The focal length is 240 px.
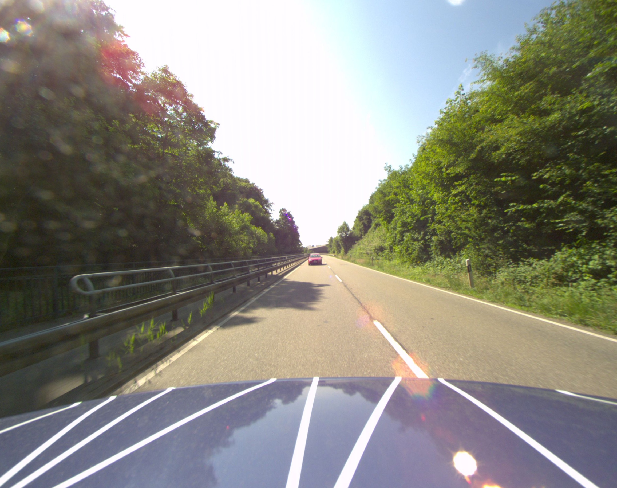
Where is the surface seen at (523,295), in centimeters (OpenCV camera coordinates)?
(603, 144, 649)

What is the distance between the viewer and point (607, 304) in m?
4.50

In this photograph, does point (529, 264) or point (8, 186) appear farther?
point (8, 186)

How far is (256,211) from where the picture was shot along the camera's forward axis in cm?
6804

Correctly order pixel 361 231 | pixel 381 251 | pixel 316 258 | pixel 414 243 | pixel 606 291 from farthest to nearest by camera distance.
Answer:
pixel 361 231 → pixel 316 258 → pixel 381 251 → pixel 414 243 → pixel 606 291

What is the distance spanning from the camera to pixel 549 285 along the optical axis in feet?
20.8

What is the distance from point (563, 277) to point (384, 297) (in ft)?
16.1

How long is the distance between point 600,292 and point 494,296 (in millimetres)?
2120

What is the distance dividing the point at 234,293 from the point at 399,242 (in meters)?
14.1

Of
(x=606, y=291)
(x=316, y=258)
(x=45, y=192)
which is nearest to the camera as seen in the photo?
(x=606, y=291)

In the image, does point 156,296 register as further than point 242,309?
Yes

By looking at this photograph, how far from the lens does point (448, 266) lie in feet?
41.3

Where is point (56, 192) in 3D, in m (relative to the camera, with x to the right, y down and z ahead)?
(-10.65, -2.17, 10.86)

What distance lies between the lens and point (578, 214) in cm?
626

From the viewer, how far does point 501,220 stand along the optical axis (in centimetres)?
891

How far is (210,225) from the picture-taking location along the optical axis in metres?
20.7

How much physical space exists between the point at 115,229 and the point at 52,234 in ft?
15.8

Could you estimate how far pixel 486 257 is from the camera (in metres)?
9.27

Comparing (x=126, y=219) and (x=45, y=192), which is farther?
(x=126, y=219)

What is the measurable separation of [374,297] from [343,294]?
1385 millimetres

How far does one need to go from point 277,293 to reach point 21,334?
23.3 ft

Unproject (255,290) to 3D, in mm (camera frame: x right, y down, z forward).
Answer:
(-2324, 2098, 10814)

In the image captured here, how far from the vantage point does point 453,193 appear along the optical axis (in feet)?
33.4
